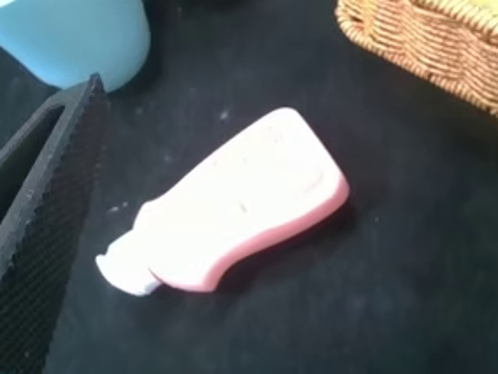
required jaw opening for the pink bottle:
47 millimetres
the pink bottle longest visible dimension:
112 millimetres
